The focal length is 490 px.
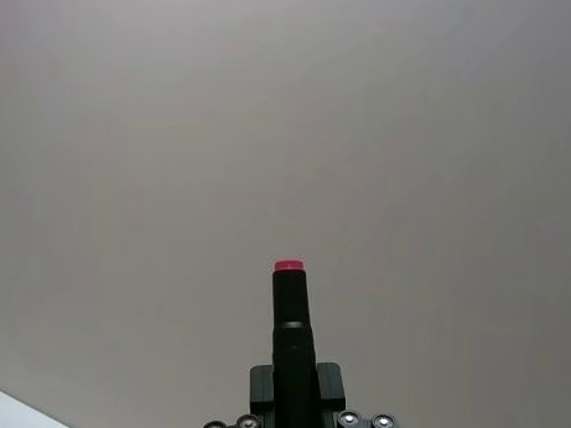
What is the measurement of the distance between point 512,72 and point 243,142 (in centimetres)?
25.6

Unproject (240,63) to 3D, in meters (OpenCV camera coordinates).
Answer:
(-0.046, -0.156, 0.514)

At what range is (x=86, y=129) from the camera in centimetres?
61.7

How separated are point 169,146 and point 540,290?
0.399 m

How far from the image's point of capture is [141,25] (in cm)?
57.8

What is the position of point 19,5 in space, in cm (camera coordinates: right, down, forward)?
(-37.0, -29.0, 68.3)

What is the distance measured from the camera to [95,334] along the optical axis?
600mm

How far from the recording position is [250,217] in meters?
0.503

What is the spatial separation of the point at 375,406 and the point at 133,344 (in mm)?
297

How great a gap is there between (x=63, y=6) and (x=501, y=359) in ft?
2.149

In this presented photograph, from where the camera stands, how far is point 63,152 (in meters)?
0.635

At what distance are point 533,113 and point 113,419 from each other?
56.0 cm

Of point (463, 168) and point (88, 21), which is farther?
point (88, 21)

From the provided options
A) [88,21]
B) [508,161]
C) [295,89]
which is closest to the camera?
[508,161]

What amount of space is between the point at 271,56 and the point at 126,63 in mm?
199

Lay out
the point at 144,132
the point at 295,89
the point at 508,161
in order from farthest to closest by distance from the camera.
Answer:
the point at 144,132, the point at 295,89, the point at 508,161

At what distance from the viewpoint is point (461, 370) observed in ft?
1.324

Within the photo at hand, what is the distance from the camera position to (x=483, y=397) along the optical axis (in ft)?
1.295

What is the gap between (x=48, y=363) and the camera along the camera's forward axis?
64.0 centimetres

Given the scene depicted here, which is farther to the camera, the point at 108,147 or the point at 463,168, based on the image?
the point at 108,147

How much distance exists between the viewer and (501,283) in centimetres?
39.2

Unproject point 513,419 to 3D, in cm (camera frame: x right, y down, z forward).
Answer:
(18.3, 16.6, 38.4)

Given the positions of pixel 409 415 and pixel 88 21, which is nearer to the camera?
pixel 409 415
